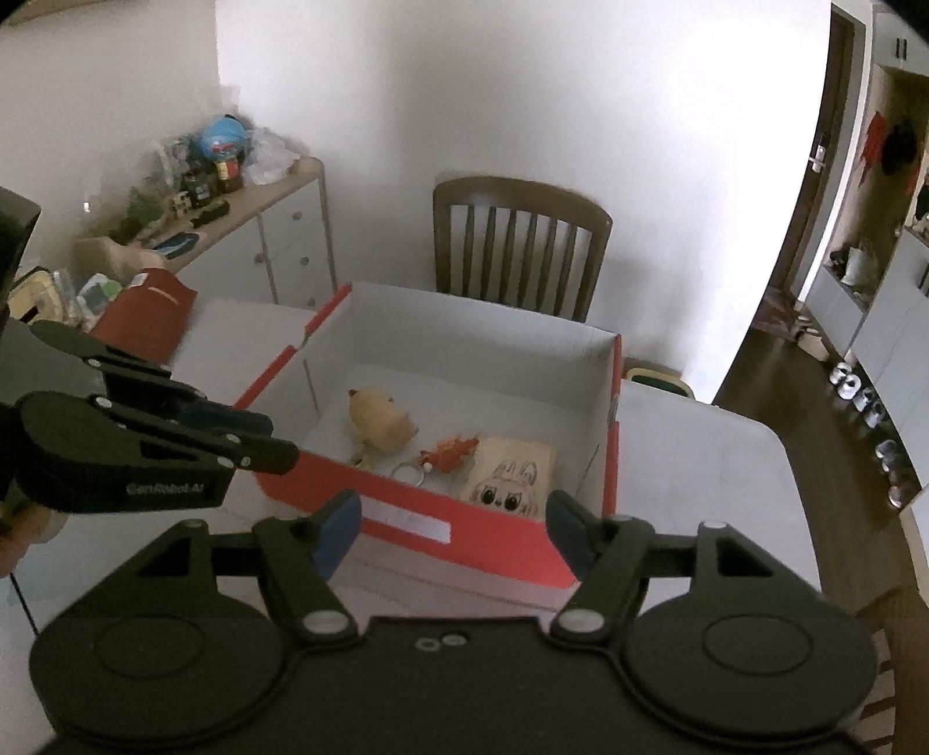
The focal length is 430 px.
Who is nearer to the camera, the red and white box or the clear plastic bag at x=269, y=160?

The red and white box.

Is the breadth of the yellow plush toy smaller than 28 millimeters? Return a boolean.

False

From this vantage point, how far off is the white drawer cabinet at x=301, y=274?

1106 millimeters.

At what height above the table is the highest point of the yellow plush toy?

50 millimeters.

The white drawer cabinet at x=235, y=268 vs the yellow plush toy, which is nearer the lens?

The yellow plush toy.

